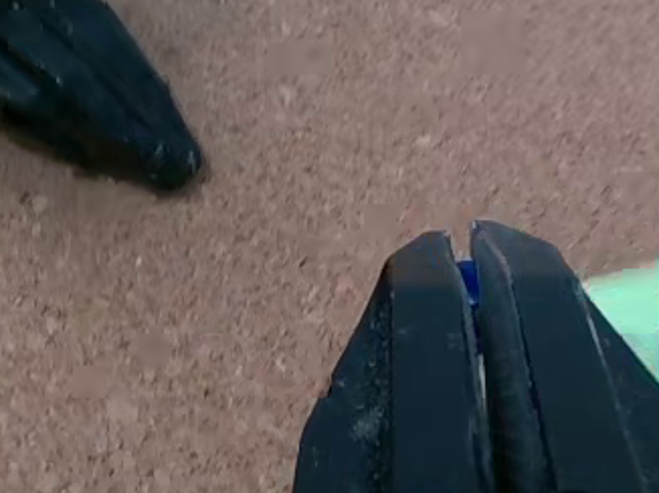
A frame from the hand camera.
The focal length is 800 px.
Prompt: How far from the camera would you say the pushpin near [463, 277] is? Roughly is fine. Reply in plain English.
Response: The estimated depth of the pushpin near [463, 277] from the camera is 9 centimetres.

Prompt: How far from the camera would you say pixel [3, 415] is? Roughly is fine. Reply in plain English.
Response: The estimated depth of pixel [3, 415] from the camera is 14 centimetres.

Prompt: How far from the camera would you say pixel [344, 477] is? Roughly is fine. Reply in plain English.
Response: The estimated depth of pixel [344, 477] from the camera is 6 centimetres.

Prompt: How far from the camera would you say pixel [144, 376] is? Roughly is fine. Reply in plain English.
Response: The estimated depth of pixel [144, 376] from the camera is 15 centimetres.

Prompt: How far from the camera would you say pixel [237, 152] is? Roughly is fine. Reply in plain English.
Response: The estimated depth of pixel [237, 152] from the camera is 18 centimetres.

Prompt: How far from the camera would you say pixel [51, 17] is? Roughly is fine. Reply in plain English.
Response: The estimated depth of pixel [51, 17] from the camera is 17 centimetres.

